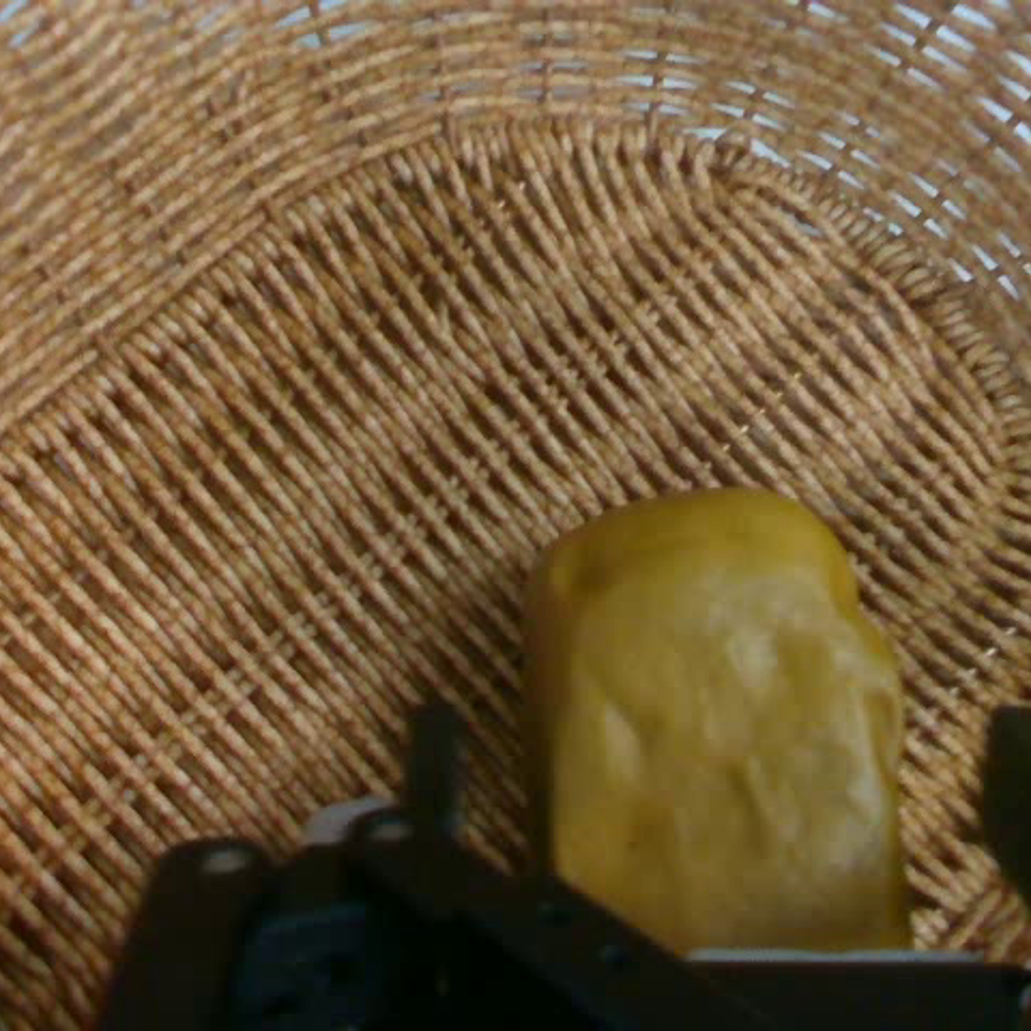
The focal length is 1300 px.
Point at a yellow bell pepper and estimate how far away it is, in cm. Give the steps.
Position in the image: (714, 703)
Edges: (530, 727), (901, 716)
Span in the image = sqrt((901 - 530)^2 + (727 - 716)^2) = 371 px
Real span: about 5.1 cm
Distance = focal length * real span / span in the image = 1300 * 5.1 / 371 = 17.9 cm
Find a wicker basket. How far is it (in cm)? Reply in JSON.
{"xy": [241, 321], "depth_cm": 23.6}
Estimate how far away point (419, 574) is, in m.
0.229
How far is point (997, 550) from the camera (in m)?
0.237
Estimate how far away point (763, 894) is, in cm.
16.8
